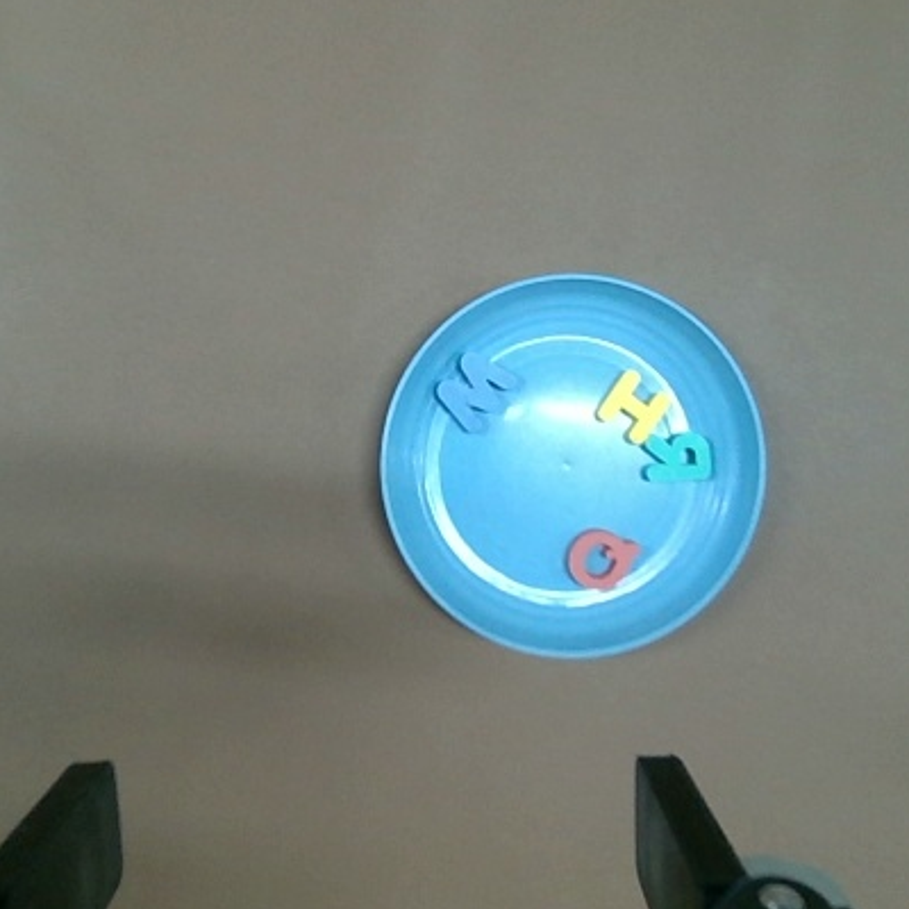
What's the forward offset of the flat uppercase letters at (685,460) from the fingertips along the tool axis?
31.3 centimeters.
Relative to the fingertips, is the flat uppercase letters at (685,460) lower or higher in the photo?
Higher.
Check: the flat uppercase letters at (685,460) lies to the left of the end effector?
Nope.
